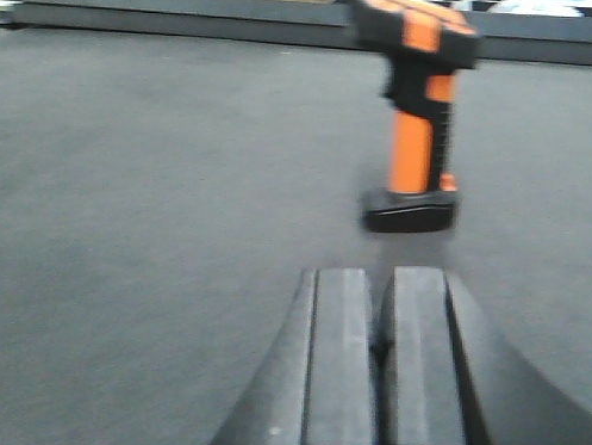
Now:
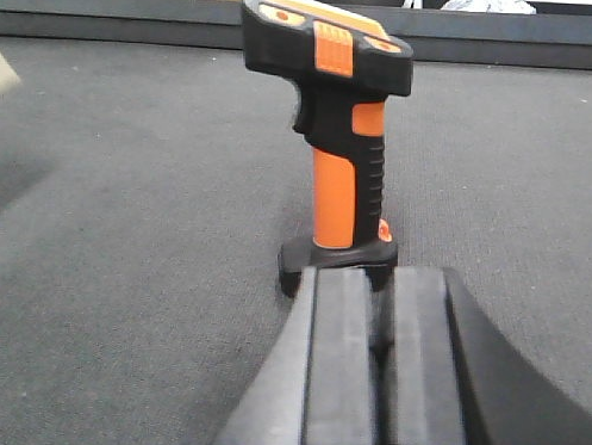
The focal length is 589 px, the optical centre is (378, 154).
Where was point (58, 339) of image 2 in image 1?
[199, 249]
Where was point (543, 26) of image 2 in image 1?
[589, 27]
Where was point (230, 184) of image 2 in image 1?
[313, 151]
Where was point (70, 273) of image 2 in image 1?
[198, 208]
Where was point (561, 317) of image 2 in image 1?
out of view
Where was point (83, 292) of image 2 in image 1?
[211, 221]
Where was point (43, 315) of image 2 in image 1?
[184, 234]
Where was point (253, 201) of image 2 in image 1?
[333, 164]
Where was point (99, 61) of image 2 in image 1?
[187, 53]
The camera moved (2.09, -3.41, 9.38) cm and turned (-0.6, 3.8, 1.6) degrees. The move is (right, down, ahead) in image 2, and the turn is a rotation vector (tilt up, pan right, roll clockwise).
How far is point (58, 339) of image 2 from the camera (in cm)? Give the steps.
Match in image 1: (199, 249)
Lens distortion: small
With the camera's turn undone = (199, 249) rotated by (0.6, -3.8, -1.6) degrees = (158, 250)
Shift in x = 158 - 58 = 100 px
Pixels from centre = 158 - 378 = -220 px
Depth = (focal length × move right - pixels from centre × move ahead) / shift = (589 × 2.09 - (-220) × 9.38) / 100 = (1231.01 - (-2063.6)) / 100 = 3294.61 / 100 = 32.9 cm
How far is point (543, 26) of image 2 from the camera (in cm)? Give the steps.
Match in image 1: (589, 27)
Lens distortion: small
With the camera's turn undone = (589, 27) rotated by (0.6, -3.8, -1.6) degrees = (543, 18)
Shift in y = 18 - 26 = -8 px, too small to triangulate
Estimated depth ≈ 93.5 cm
